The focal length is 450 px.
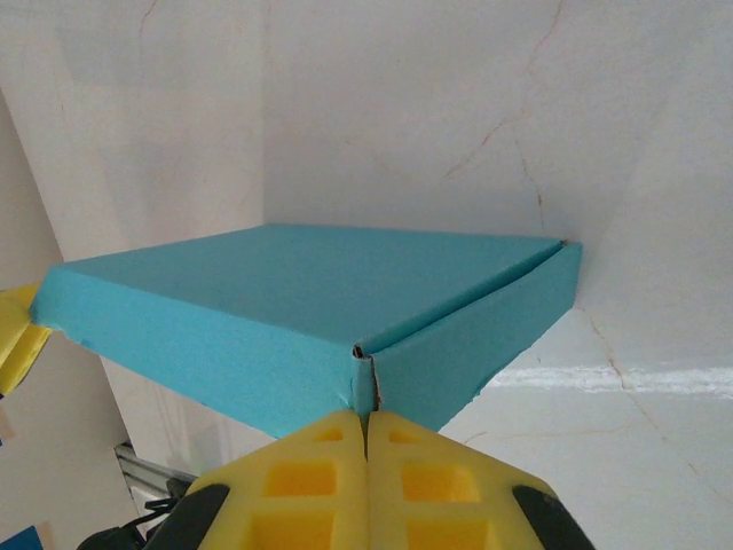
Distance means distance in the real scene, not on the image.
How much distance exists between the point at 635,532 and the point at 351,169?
0.705 feet

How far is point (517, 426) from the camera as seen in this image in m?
0.217

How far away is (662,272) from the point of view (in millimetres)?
160

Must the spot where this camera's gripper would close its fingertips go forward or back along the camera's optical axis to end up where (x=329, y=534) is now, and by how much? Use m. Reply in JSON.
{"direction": "back", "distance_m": 0.038}

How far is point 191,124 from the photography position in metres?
0.331

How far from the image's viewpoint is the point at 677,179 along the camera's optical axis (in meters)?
0.150

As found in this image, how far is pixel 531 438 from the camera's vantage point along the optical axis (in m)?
0.214

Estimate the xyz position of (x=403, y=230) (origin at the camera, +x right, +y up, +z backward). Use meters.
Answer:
(0.020, 0.023, -0.231)

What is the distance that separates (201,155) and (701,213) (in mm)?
307

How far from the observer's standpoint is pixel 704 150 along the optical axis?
143mm

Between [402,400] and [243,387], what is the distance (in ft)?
0.148

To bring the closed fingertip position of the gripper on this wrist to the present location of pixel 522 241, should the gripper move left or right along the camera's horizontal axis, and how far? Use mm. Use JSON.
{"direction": "right", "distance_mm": 63}

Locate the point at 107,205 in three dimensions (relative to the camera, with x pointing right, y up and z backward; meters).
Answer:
(-0.276, 0.074, -0.480)

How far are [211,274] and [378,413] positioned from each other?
99 mm

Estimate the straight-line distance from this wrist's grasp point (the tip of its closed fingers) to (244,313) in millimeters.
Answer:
47

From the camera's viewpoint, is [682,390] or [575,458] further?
[575,458]

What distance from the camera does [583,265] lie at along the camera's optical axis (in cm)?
17.7

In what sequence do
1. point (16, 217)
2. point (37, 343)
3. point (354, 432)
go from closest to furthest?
point (354, 432), point (37, 343), point (16, 217)

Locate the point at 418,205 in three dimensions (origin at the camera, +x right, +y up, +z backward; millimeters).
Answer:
(27, 34, -221)

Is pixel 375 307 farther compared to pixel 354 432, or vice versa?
pixel 375 307

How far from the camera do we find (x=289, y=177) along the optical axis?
10.90 inches

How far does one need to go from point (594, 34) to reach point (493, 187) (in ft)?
0.212

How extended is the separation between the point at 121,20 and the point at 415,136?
0.299 metres

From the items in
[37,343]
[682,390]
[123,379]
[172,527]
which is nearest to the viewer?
[172,527]

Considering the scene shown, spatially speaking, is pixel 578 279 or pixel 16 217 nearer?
pixel 578 279

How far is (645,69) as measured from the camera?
0.148m

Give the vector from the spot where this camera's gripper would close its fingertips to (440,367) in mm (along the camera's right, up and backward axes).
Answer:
(17, 11, -17)
